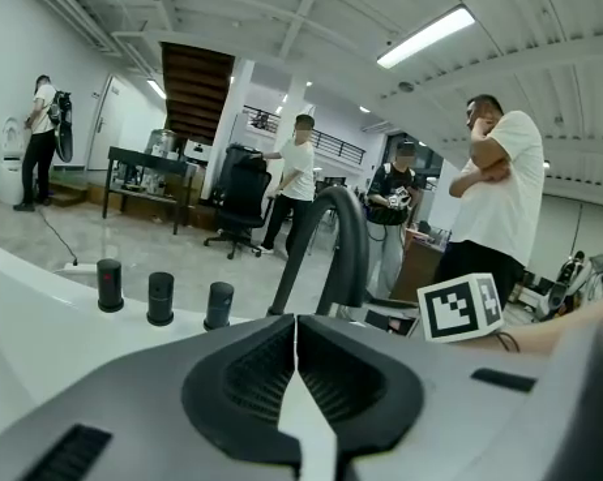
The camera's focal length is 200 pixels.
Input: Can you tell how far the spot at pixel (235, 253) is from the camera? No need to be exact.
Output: 224 centimeters
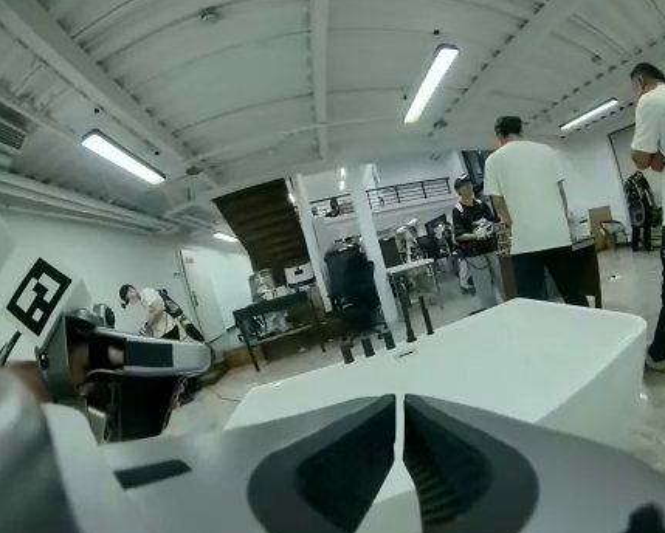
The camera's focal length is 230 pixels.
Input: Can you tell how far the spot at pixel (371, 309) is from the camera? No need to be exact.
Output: 345 centimeters
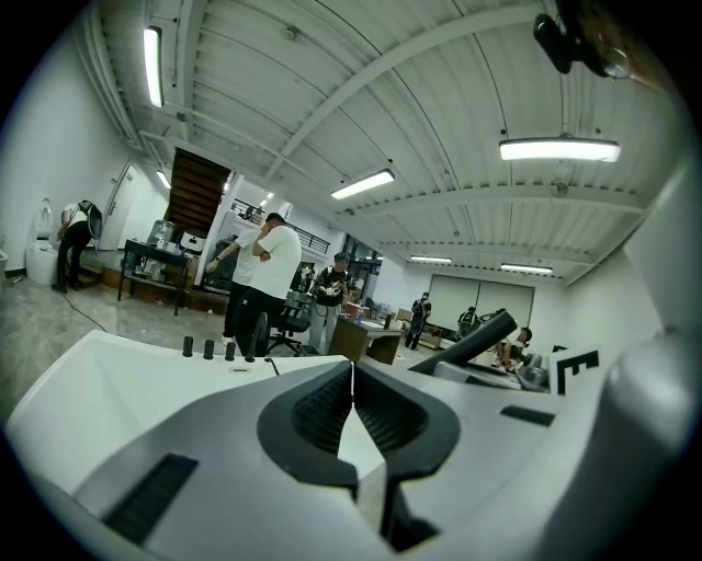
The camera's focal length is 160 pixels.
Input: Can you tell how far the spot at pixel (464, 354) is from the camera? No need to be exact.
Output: 17 centimeters
